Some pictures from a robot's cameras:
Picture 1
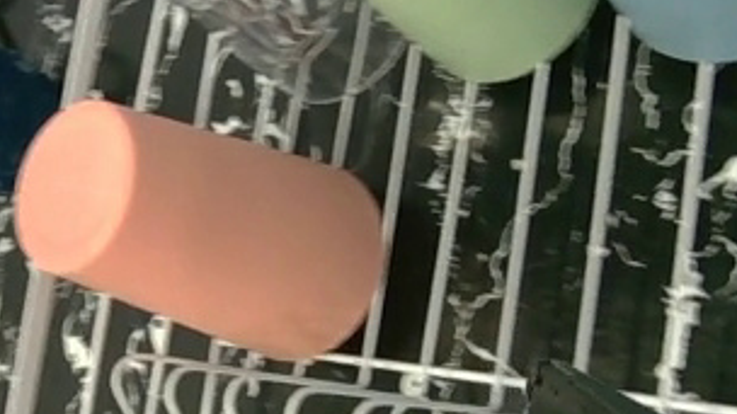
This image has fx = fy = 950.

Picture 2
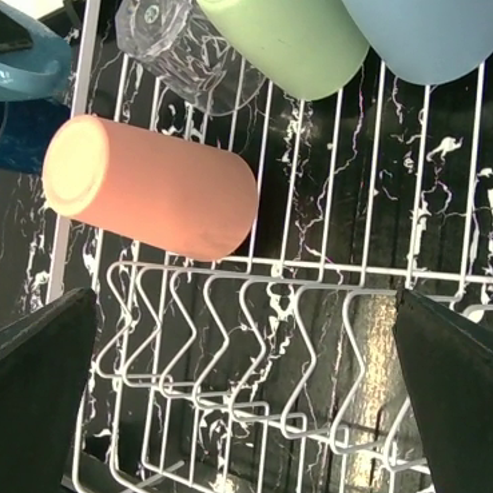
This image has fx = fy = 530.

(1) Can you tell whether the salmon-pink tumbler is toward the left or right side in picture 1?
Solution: Left.
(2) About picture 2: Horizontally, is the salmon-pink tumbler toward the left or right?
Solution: Left.
